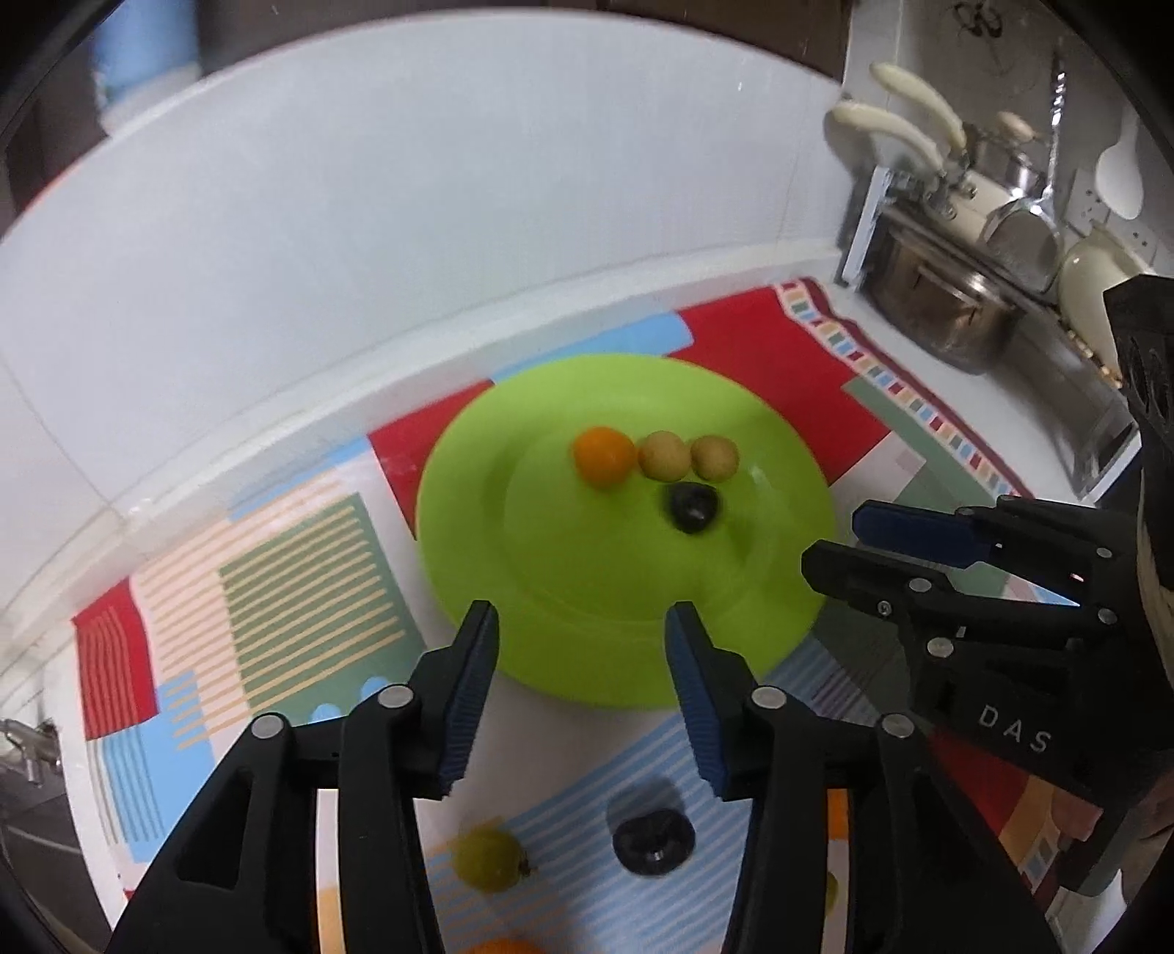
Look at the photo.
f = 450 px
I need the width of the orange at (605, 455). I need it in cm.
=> About 3cm across.
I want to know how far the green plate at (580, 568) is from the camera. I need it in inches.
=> The camera is 8in from the green plate at (580, 568).
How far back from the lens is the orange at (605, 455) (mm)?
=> The orange at (605, 455) sits about 229mm away.
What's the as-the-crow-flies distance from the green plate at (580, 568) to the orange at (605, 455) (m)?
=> ~0.06m
